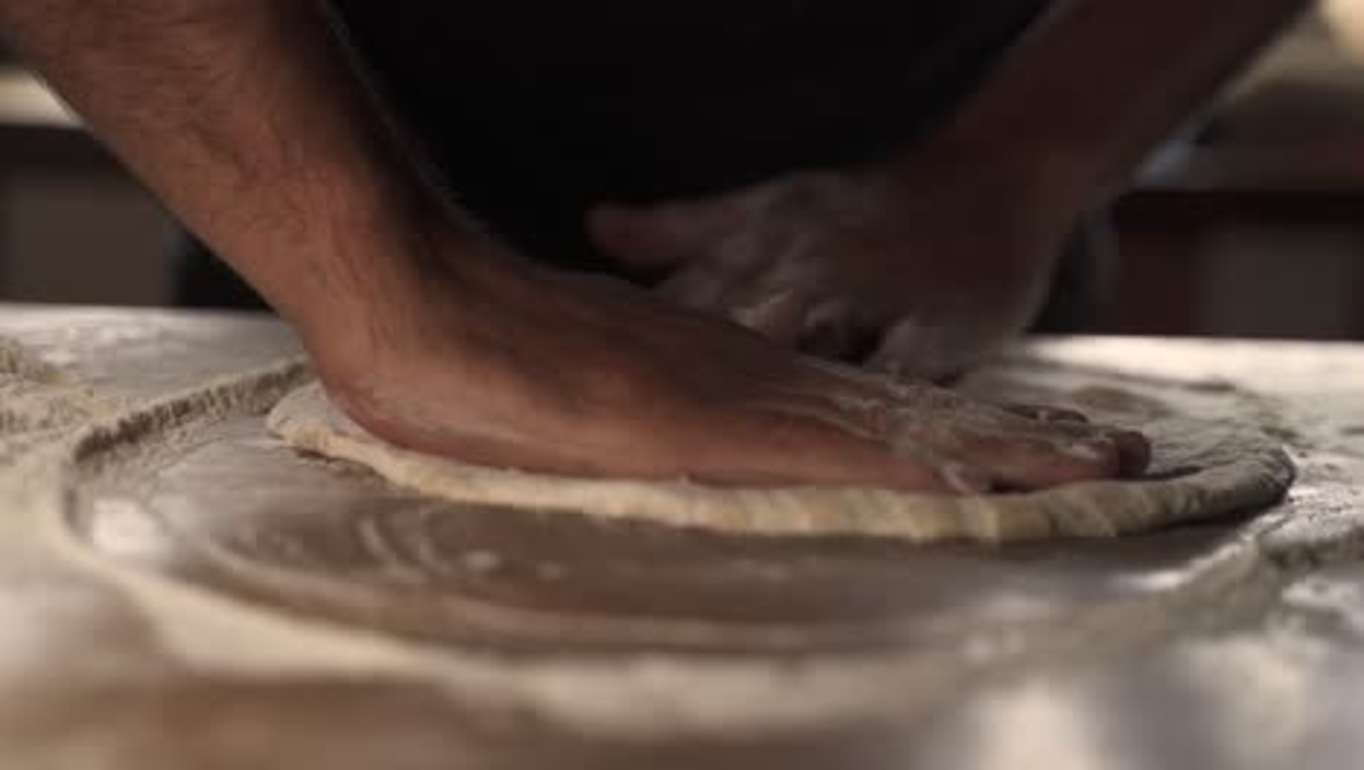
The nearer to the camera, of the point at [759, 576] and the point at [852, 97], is the point at [759, 576].
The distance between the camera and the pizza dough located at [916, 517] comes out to 0.68 m.
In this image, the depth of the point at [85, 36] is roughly 0.72 m.
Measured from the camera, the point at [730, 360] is 0.73 m away.
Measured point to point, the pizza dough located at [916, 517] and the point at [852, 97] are 0.36 m apart.
